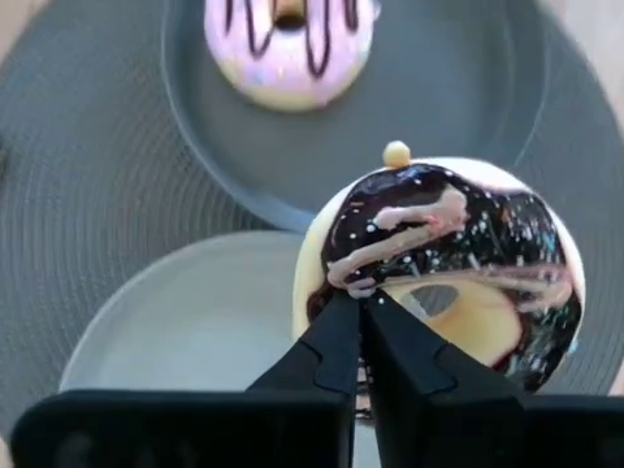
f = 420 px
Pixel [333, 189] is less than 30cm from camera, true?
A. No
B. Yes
B. Yes
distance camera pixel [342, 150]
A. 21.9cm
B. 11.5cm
A. 21.9cm
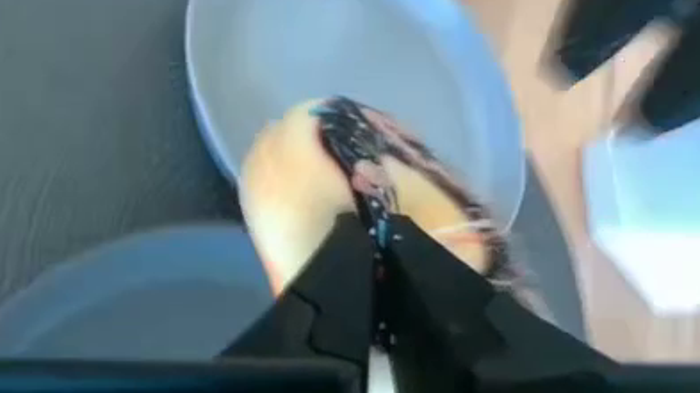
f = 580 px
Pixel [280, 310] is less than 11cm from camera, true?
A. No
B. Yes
B. Yes
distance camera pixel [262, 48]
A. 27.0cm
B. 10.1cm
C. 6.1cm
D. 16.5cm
A. 27.0cm
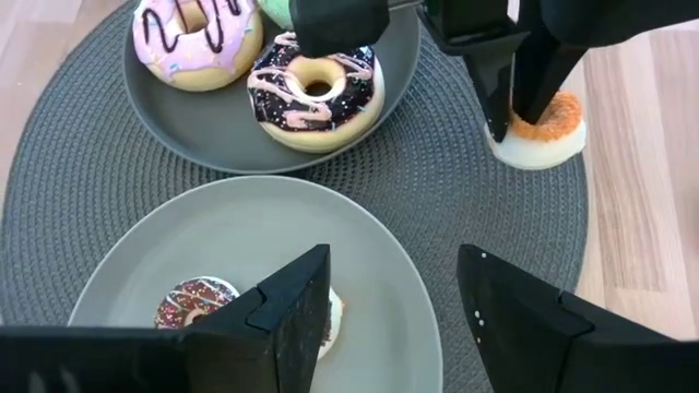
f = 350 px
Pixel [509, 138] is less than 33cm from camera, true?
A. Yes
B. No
A. Yes
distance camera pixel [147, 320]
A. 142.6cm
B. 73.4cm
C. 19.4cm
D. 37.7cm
C. 19.4cm
